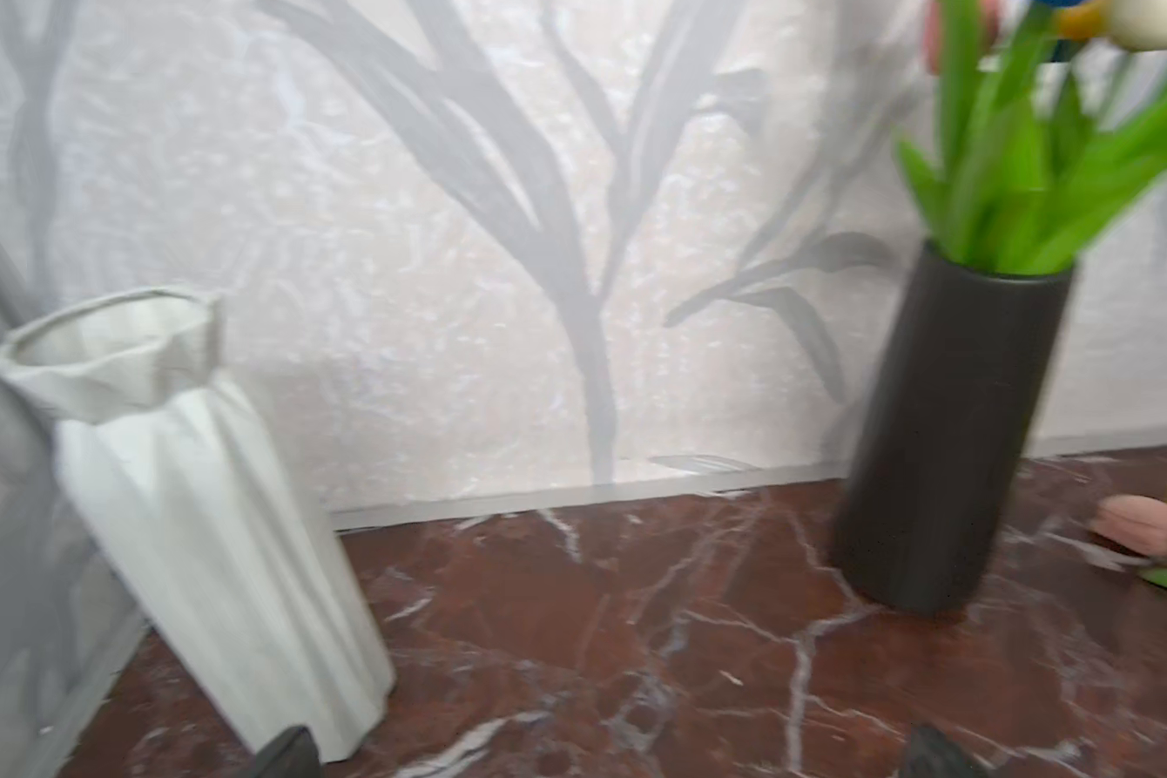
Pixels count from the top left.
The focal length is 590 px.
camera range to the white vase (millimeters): 235
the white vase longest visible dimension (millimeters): 245
